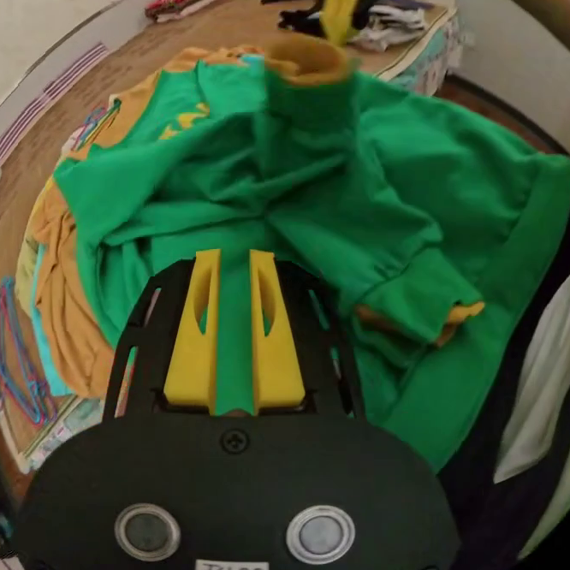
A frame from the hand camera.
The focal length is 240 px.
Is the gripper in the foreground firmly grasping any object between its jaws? No, nothing appears firmly grasped
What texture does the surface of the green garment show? Folds and wrinkles
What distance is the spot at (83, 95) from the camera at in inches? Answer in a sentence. The spot at (83, 95) sits about 26.0 inches away.
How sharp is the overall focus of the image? Somewhat soft and blurry
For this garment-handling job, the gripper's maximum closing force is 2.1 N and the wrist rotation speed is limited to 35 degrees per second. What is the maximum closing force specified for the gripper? The maximum closing force is 2.1 N.
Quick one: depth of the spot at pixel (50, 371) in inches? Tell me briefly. Roughly 8.9 inches.
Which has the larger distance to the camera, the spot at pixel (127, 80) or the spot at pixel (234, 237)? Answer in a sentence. The spot at pixel (127, 80), it's more distant.
